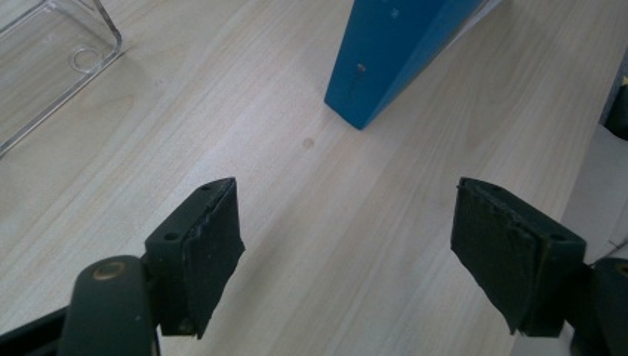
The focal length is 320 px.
> Figure out whether the rack @ 57,57 or the blue book @ 393,51 is nearer the camera.
(A) the rack
(B) the blue book
(B)
> Figure out whether the surface at 339,140 or the surface at 307,335 is nearer the camera.
(A) the surface at 307,335
(B) the surface at 339,140
(A)
> Figure out whether the surface at 202,242 or the surface at 172,122 is nearer the camera.
(A) the surface at 172,122
(B) the surface at 202,242
(B)
> Camera-to-surface at 135,54 range?
(A) 17 cm
(B) 25 cm
(C) 56 cm
(D) 37 cm
(A)
> Determine whether the surface at 91,175 is positioned at a distance of less than 37 cm from the camera.
(A) Yes
(B) No
(A)
> Say how far the blue book @ 393,51 is from the surface at 172,122.
(A) 6 cm
(B) 11 cm
(B)
> I'd like the distance from the camera to the surface at 259,212.
(A) 44 cm
(B) 16 cm
(C) 72 cm
(D) 27 cm
(B)
